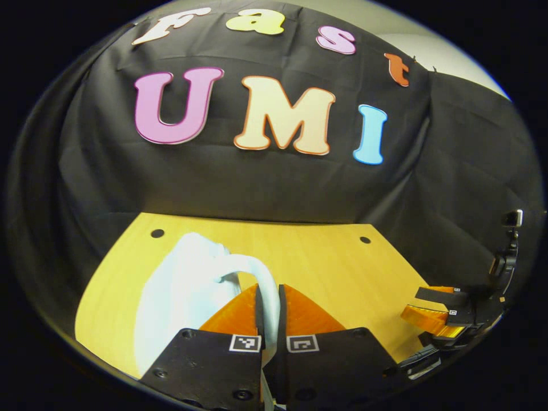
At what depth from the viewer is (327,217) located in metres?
0.794

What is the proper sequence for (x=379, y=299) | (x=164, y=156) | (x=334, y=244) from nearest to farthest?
(x=379, y=299)
(x=164, y=156)
(x=334, y=244)

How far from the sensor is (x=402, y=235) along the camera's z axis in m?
0.859

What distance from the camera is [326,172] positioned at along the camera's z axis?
0.671 m

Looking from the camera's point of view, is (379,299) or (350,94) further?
(350,94)

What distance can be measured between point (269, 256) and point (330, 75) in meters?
0.767

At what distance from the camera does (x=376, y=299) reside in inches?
16.41

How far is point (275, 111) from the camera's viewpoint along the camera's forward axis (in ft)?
1.698

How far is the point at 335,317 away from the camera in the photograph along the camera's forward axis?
0.365 metres

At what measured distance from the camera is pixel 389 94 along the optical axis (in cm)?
54.9

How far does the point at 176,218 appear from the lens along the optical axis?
2.166ft

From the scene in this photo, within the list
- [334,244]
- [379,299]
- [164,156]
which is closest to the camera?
[379,299]

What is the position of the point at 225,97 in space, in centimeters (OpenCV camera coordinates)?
(-15.0, -38.2, 45.9)

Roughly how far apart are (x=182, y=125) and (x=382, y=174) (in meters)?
0.831

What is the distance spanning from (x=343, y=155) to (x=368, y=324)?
25.86 inches

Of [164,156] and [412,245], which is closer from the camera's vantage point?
[164,156]

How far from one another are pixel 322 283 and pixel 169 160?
0.666 m

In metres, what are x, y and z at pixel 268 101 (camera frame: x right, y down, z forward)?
(-0.016, -0.376, 0.494)

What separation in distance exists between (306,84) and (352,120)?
23.1 centimetres

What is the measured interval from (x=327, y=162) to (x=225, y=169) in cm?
37.4

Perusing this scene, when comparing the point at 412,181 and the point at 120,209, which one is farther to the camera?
the point at 412,181

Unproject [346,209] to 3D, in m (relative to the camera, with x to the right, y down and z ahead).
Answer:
(0.331, 0.021, 0.791)

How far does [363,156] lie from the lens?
2.188ft
